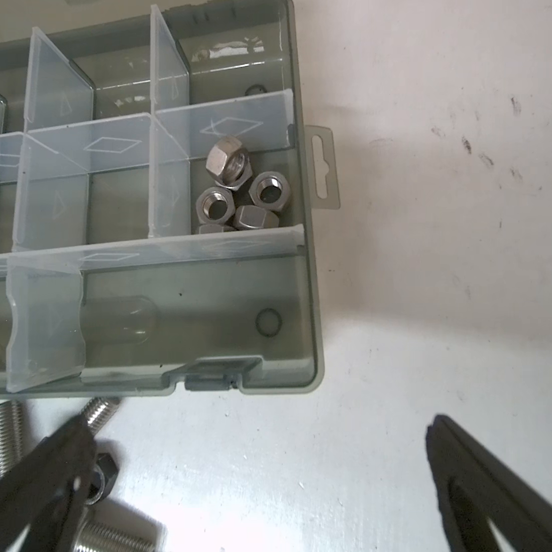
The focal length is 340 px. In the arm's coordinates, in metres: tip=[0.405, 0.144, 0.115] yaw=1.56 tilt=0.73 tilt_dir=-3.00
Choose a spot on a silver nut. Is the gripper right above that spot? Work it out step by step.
Silver nut: at (270, 193)
Spot straight below the gripper: (278, 391)
Error right in the picture ≈ -0.002 m
Error up in the picture ≈ 0.109 m
Picture right, in the arm's axes = (cos(yaw), sin(yaw)) = (cos(1.56), sin(1.56)) = (0.011, 1.000)
Picture up, in the arm's axes = (-sin(yaw), cos(yaw)) = (-1.000, 0.011)
Move = error right × picture right + error up × picture up = -0.002 × (0.011, 1.000) + 0.109 × (-1.000, 0.011) = (-0.109, -0.001) m
Goal = tip + move = (0.405, 0.144) + (-0.109, -0.001) = (0.296, 0.143) m
Distance to move = √((-0.109)² + (-0.001)²) = 0.109 m
Lined up (within 0.02 m)? 0.109 ≥ 0.02, so no
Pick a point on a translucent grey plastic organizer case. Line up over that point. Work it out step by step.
Translucent grey plastic organizer case: at (9, 261)
Spot straight below the gripper: (278, 391)
Error right in the picture ≈ -0.129 m
Error up in the picture ≈ 0.061 m
Picture right, in the arm's axes = (cos(yaw), sin(yaw)) = (cos(1.56), sin(1.56)) = (0.011, 1.000)
Picture up, in the arm's axes = (-sin(yaw), cos(yaw)) = (-1.000, 0.011)
Move = error right × picture right + error up × picture up = -0.129 × (0.011, 1.000) + 0.061 × (-1.000, 0.011) = (-0.062, -0.128) m
Goal = tip + move = (0.405, 0.144) + (-0.062, -0.128) = (0.343, 0.016) m
Distance to move = √((-0.062)² + (-0.128)²) = 0.142 m
Lined up already (within 0.02 m)? 0.142 ≥ 0.02, so no
